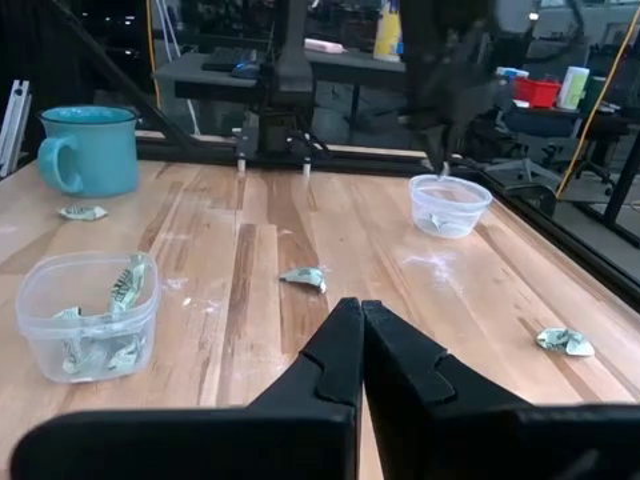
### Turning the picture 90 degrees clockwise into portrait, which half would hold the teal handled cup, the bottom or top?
top

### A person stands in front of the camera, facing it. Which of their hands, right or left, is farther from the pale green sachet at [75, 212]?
left

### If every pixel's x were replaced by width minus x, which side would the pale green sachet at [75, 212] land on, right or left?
right

